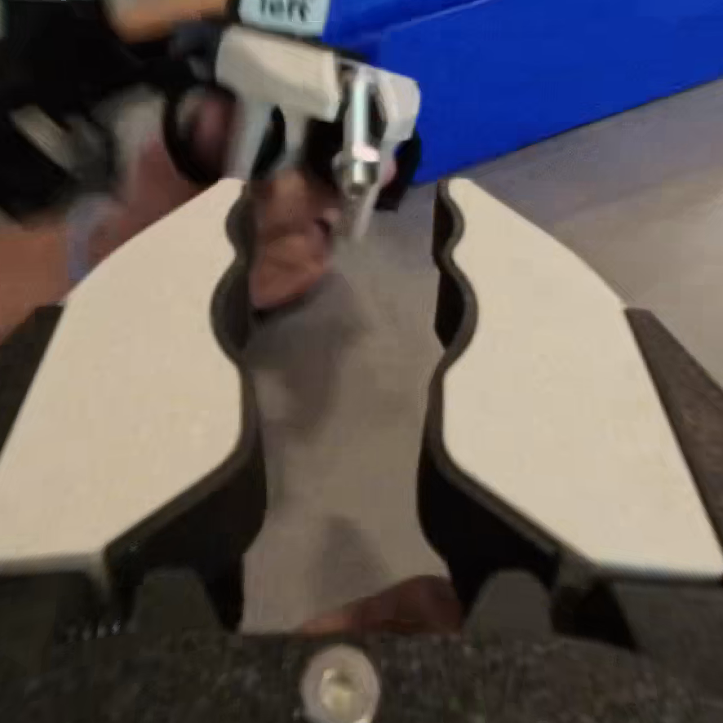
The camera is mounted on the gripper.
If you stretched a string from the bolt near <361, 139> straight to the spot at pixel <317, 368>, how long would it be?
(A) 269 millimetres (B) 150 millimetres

(B) 150 millimetres

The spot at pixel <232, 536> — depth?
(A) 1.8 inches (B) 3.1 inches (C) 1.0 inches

(B) 3.1 inches

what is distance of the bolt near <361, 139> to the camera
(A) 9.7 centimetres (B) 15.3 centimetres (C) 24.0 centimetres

(B) 15.3 centimetres

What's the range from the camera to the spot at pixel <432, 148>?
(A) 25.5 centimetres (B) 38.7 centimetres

(B) 38.7 centimetres

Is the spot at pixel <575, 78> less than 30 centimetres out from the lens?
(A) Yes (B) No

(B) No

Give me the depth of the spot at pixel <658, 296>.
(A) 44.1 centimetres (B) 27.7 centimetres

(B) 27.7 centimetres

